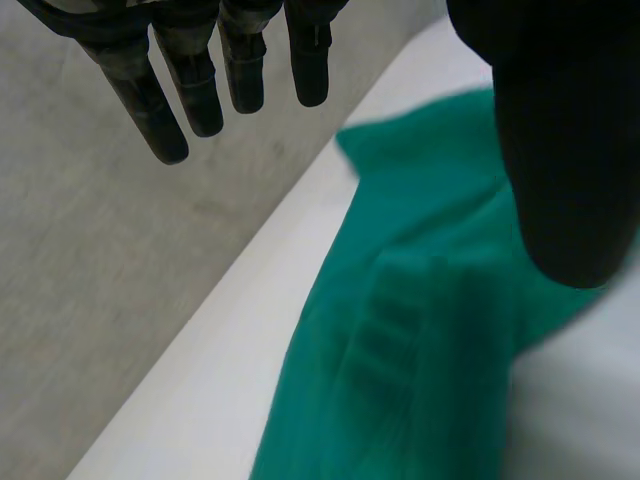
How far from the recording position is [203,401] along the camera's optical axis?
47.2 centimetres

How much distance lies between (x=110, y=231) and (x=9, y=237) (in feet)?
0.435

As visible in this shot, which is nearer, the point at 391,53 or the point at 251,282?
the point at 251,282

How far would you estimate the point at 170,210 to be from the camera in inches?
26.83

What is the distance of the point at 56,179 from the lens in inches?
23.60

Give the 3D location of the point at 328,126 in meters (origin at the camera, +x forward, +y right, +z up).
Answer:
(0.828, 0.016, 0.247)

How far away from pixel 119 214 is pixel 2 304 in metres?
0.206

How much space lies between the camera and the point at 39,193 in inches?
23.20

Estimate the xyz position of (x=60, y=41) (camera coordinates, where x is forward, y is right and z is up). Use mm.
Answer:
(598, -400, 311)

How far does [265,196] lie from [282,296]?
0.311 metres

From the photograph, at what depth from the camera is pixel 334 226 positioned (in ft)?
1.750

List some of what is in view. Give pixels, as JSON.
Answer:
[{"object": "towel", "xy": [420, 331]}]

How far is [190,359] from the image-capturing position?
22.91 inches

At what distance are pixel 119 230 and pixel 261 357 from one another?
363mm

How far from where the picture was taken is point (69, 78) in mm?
604

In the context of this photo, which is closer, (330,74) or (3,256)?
(3,256)

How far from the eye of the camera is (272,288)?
0.539 m
